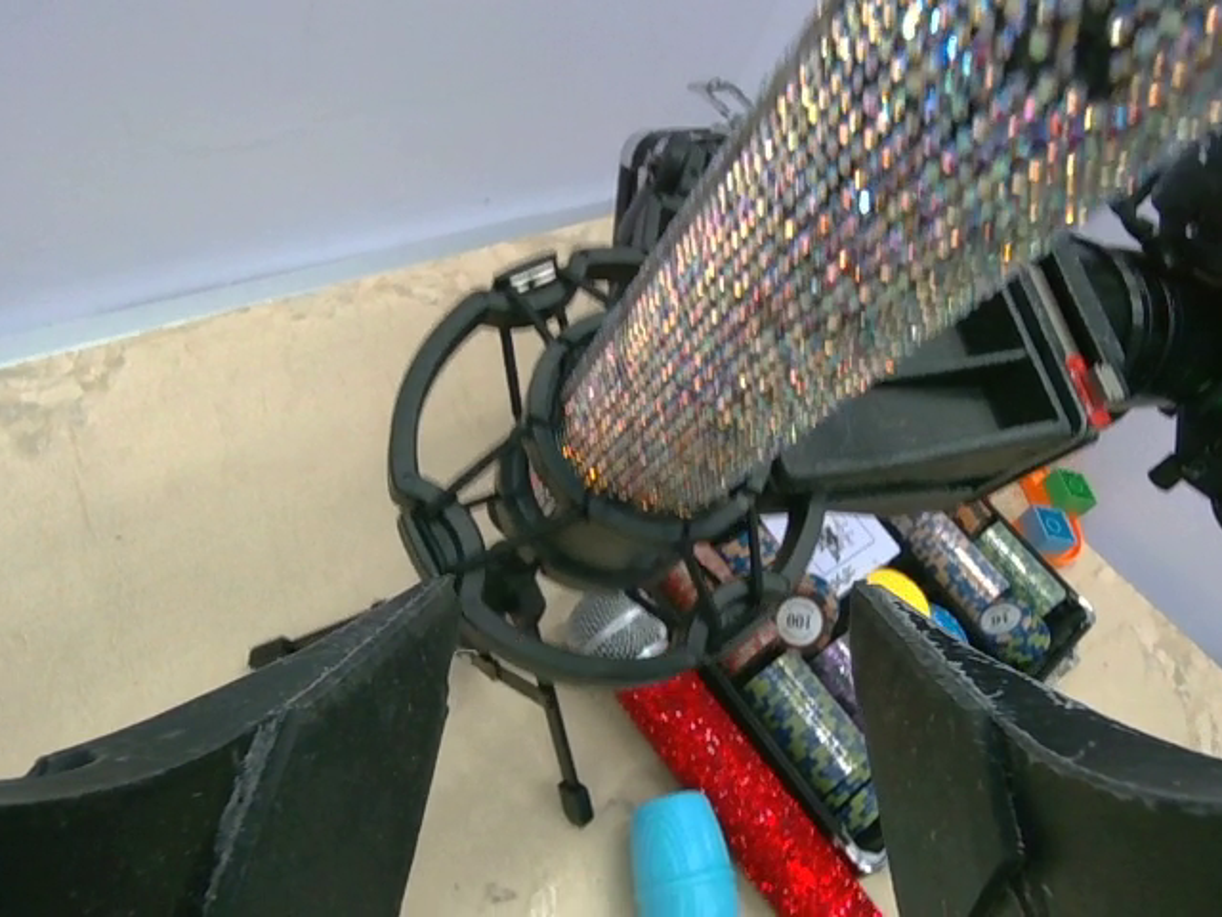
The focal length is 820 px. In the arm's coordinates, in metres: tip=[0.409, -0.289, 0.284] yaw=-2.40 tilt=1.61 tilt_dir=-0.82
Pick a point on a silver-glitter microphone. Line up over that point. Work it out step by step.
Silver-glitter microphone: pixel (961, 119)
Spot straight below the gripper: (616, 655)
Gap right in the image ≈ 0.001 m
Gap up in the image ≈ 0.002 m
Image right, in the arm's axes = (cos(yaw), sin(yaw)) = (cos(-2.40), sin(-2.40)) = (-0.737, -0.675)
Image up, in the arm's axes = (-sin(yaw), cos(yaw)) = (0.675, -0.737)
Move = gap right × image right + gap up × image up = 0.001 × (-0.737, -0.675) + 0.002 × (0.675, -0.737) = (0.001, -0.002) m
New position = tip + move = (0.409, -0.289) + (0.001, -0.002) = (0.410, -0.291) m
Length of the move = √(0.001² + (-0.002)²) = 0.002 m
Lined up before moving (within 0.02 m)? 0.002 < 0.02, so yes
